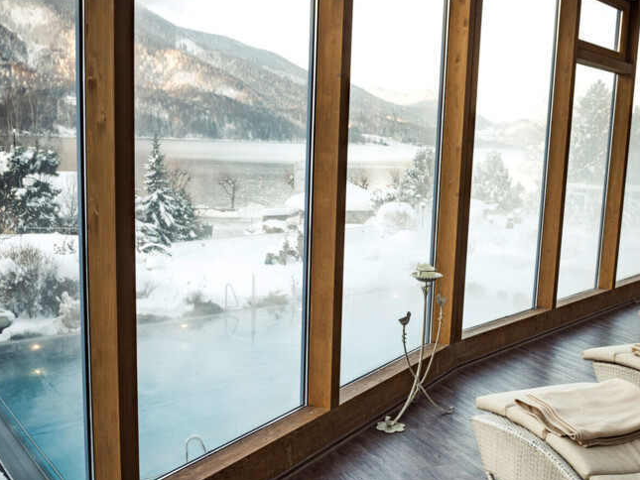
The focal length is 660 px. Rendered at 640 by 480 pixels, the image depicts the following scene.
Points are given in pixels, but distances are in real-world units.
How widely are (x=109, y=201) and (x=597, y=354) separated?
3047mm

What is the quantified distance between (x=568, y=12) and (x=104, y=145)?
4.57m

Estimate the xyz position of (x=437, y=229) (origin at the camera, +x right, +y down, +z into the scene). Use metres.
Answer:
(0.83, -0.07, 4.66)

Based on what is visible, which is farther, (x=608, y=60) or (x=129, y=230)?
(x=608, y=60)

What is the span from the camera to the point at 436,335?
4716 mm

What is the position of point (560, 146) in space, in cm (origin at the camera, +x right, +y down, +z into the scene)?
(208, -81, 569)

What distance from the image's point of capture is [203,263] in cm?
293

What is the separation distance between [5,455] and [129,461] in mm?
430

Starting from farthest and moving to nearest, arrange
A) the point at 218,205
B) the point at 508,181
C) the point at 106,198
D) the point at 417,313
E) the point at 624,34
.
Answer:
the point at 624,34
the point at 508,181
the point at 417,313
the point at 218,205
the point at 106,198

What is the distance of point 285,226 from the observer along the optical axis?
3.35 metres

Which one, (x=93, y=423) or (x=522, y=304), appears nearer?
(x=93, y=423)

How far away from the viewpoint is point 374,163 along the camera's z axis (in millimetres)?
3996

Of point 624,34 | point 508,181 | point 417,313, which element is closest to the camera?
point 417,313

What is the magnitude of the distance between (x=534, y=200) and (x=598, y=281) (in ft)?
5.71

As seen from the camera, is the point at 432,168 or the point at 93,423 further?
the point at 432,168

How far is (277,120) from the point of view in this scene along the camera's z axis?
10.7 ft

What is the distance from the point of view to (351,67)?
368 centimetres

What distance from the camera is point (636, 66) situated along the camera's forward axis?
6.57 metres

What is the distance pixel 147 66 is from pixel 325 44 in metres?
1.06

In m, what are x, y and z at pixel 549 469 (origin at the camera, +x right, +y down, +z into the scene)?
(0.93, 0.93, 2.63)

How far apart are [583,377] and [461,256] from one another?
1.25 m

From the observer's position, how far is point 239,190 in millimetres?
3075

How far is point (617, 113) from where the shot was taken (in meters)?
6.54
